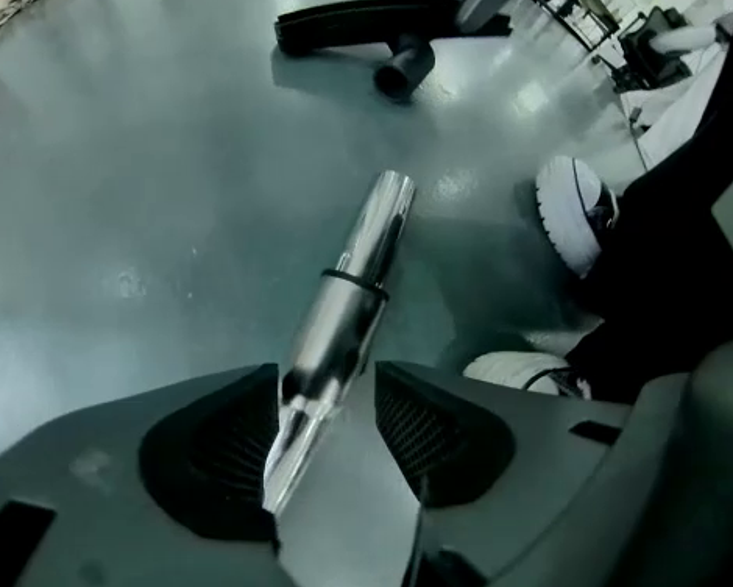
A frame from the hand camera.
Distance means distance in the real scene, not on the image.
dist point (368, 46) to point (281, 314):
29.3 centimetres
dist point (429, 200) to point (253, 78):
19.1 centimetres
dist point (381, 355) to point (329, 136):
16.9 centimetres
